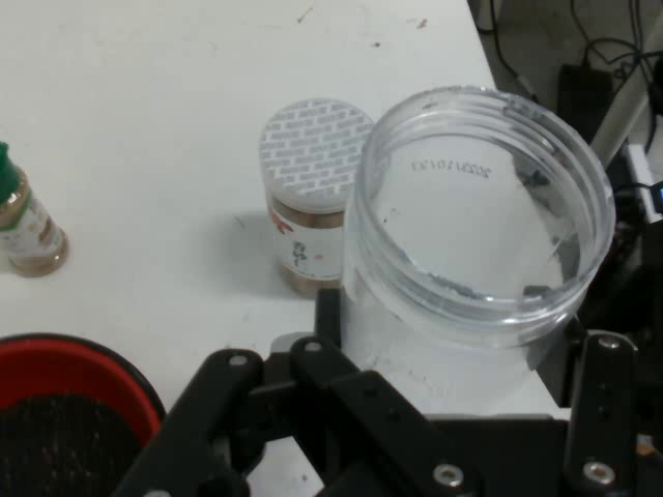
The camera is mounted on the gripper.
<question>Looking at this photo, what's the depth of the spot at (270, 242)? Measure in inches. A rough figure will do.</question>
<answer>17</answer>
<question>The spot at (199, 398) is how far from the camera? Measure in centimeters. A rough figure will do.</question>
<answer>12</answer>
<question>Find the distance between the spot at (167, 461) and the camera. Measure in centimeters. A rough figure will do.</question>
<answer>10</answer>
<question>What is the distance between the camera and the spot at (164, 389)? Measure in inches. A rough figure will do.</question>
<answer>15</answer>
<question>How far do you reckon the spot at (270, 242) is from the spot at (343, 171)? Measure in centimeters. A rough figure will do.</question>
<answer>13</answer>
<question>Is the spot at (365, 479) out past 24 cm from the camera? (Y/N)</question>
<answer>N.</answer>
